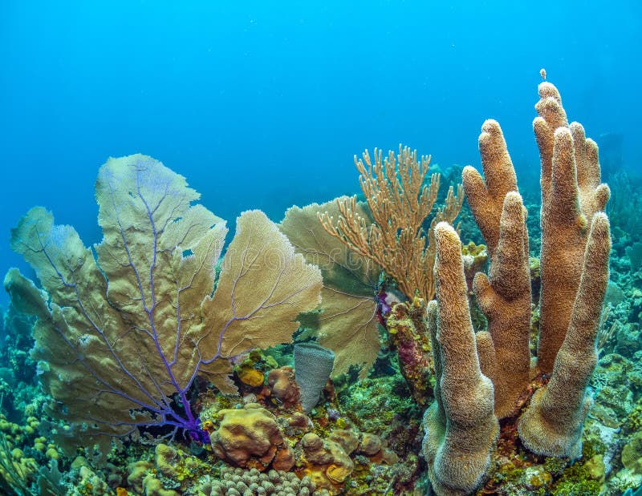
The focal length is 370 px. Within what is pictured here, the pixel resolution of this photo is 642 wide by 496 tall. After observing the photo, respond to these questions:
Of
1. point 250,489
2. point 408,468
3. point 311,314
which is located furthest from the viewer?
point 311,314

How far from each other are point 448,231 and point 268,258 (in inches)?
83.5

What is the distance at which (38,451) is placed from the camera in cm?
385

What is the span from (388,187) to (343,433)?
113 inches

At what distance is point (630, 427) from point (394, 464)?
1.78 meters

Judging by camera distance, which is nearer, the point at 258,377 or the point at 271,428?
the point at 271,428

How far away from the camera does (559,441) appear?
196cm

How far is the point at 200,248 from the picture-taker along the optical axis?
3404mm

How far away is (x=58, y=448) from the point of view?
3594mm

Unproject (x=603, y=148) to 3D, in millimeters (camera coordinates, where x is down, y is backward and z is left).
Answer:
(-6572, -24219, -18684)

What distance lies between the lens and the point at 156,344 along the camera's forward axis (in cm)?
322

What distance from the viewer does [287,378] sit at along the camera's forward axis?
3324 millimetres

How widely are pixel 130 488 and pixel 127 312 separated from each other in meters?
1.41

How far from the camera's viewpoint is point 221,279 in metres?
3.31

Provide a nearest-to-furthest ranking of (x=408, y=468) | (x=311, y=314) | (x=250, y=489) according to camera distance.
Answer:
(x=250, y=489), (x=408, y=468), (x=311, y=314)

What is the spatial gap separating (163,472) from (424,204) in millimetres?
3789

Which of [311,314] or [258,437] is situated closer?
[258,437]

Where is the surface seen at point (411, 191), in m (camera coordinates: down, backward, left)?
(-0.71, -4.58, -1.13)

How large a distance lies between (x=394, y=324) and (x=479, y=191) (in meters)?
1.56

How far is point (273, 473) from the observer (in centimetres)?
262

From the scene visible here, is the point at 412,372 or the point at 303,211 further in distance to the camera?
the point at 303,211

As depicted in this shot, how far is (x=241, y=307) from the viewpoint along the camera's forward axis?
3.39m

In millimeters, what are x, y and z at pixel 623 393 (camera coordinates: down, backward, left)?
(1466, -3682, -3034)
